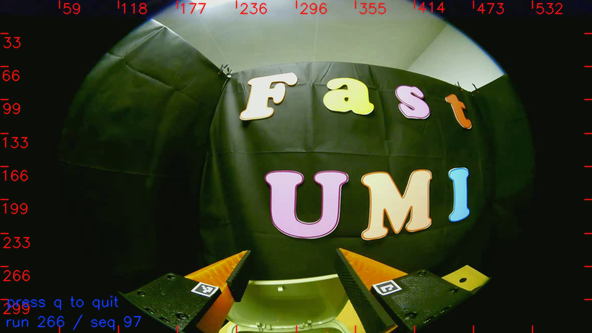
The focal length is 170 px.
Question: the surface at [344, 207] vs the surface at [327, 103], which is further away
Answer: The surface at [327, 103].

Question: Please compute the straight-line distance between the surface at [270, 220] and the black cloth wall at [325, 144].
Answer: Straight line: 408 mm.

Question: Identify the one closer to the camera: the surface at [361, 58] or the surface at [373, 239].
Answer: The closer one is the surface at [373, 239].

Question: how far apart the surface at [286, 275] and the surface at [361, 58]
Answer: 1378 mm

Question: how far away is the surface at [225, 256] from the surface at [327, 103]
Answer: My estimate is 974 mm.

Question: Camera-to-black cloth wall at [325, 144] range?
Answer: Somewhere near 613 mm.

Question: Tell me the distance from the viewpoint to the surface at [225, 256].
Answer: It's 638 mm away.

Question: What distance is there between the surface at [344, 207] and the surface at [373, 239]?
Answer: Somewhere around 209 mm.

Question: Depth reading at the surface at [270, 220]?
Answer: The camera is 611 mm from the surface at [270, 220].

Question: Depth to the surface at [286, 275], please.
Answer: 573 mm.

